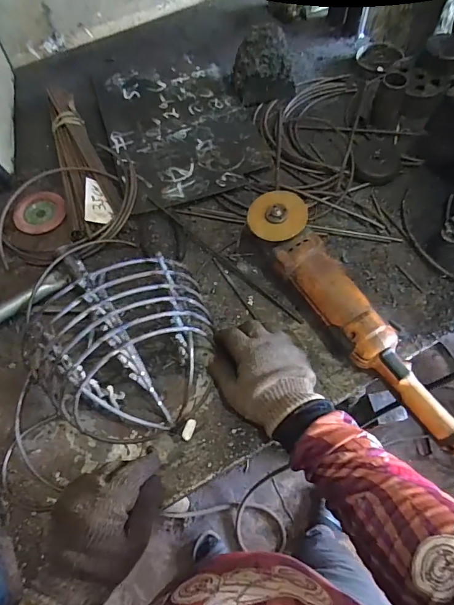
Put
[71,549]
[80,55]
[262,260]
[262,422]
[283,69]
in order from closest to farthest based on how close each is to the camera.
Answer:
[71,549]
[262,422]
[262,260]
[283,69]
[80,55]

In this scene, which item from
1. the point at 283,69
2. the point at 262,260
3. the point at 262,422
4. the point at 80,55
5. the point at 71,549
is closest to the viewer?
the point at 71,549

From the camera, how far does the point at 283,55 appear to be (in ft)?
2.216

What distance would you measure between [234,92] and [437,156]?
37.9 cm

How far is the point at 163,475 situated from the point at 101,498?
0.092 metres

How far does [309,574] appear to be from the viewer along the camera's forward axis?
1.147 feet

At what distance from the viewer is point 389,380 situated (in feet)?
1.482

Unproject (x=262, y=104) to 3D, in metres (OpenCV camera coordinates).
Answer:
(0.068, -0.376, 0.735)

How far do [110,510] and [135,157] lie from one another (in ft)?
1.775

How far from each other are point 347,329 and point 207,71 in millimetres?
607

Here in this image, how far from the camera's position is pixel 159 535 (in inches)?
45.94

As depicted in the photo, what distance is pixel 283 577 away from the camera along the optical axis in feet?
1.065

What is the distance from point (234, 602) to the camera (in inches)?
11.32

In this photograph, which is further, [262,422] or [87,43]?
[87,43]

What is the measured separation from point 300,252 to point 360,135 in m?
0.329

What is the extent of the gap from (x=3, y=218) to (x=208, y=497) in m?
1.018

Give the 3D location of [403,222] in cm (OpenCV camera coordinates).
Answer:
(27.0, -12.3, 59.3)

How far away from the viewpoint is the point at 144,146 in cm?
67.9

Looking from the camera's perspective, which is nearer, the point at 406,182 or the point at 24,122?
the point at 406,182

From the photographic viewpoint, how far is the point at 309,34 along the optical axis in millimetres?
819

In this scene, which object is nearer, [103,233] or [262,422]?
[262,422]

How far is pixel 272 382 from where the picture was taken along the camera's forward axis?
1.409ft

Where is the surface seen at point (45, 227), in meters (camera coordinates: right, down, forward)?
(-0.292, -0.121, 0.622)
